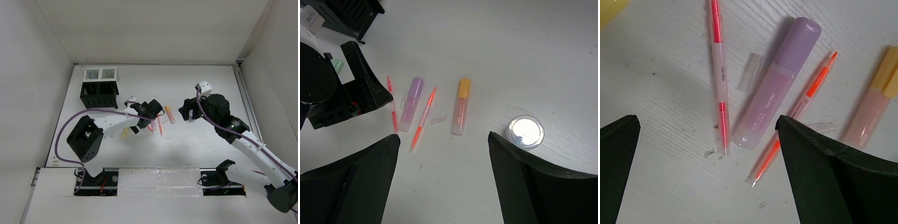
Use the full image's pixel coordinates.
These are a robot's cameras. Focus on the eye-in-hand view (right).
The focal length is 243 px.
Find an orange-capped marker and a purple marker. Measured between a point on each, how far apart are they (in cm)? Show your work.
Orange-capped marker: at (879, 95), depth ≈ 22.0 cm
Purple marker: at (777, 91), depth ≈ 19.7 cm
Gap in the image plane ≈ 10.0 cm
Depth gap = 22.0 − 19.7 = 2.3 cm
Distance = √(gap in the image plane² + depth gap²) = √(10.0² + 2.3²) = 10.3 cm
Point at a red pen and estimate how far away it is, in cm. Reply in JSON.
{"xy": [717, 63], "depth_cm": 19.3}
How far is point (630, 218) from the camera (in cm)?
22.7
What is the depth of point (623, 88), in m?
0.19
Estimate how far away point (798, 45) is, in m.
0.18
